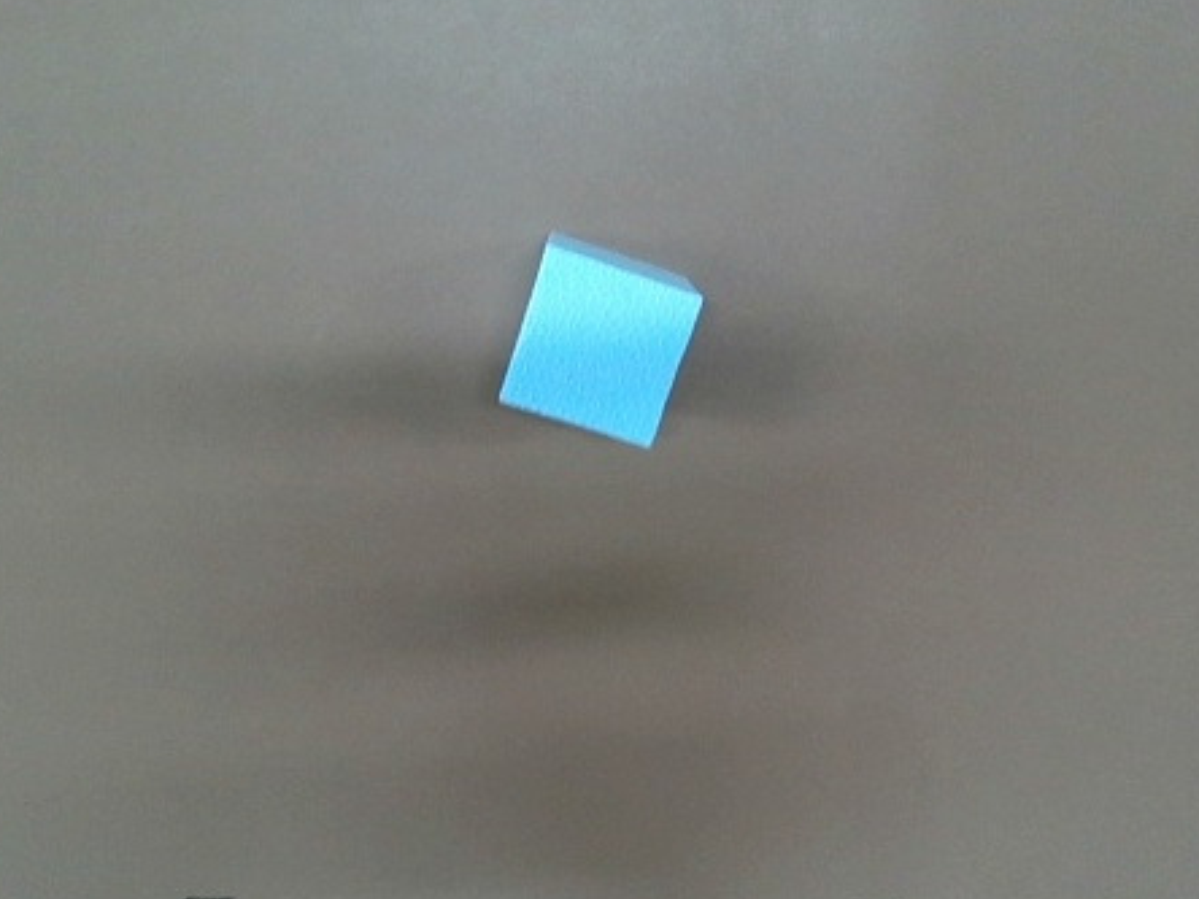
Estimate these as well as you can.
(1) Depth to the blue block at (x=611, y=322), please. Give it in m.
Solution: 0.389 m
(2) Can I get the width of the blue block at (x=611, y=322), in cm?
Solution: 5.9 cm
